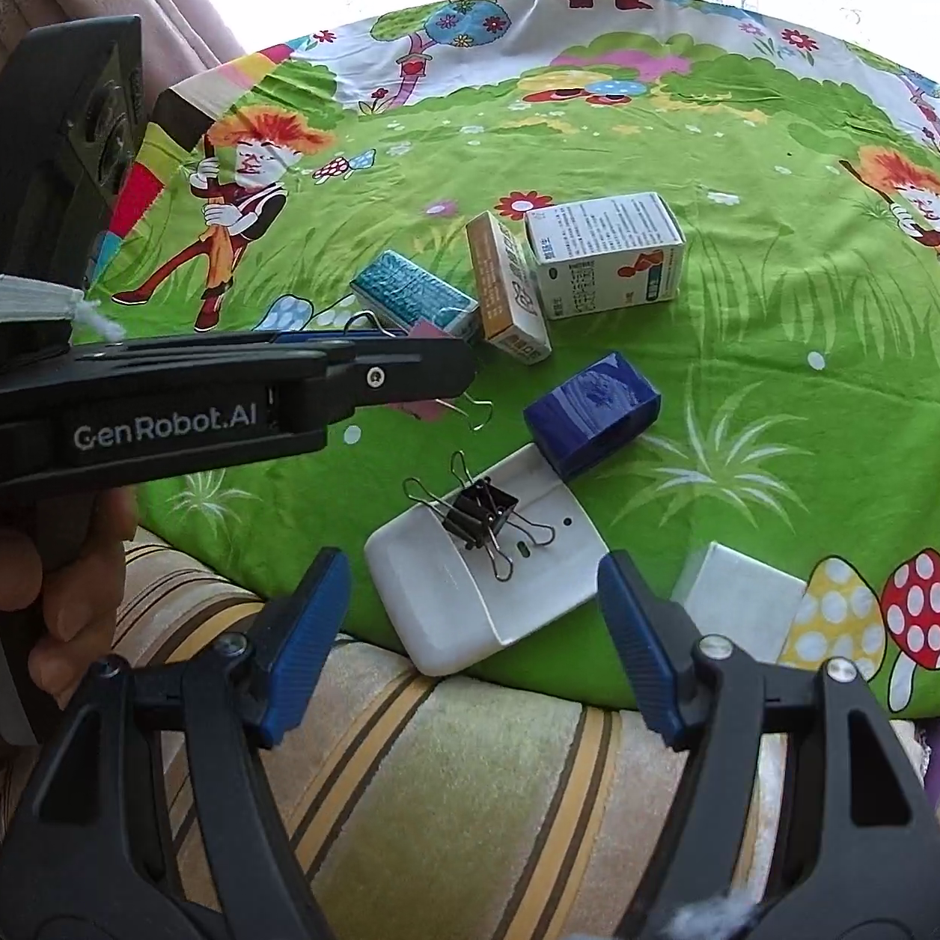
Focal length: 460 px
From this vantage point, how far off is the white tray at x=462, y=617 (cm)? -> 14.9 centimetres
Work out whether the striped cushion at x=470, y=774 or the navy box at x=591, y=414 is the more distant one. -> the navy box
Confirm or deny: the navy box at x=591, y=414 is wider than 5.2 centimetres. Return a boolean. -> false
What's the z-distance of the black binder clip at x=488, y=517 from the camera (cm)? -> 16.2 centimetres
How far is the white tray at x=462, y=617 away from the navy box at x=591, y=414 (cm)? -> 8.7 centimetres
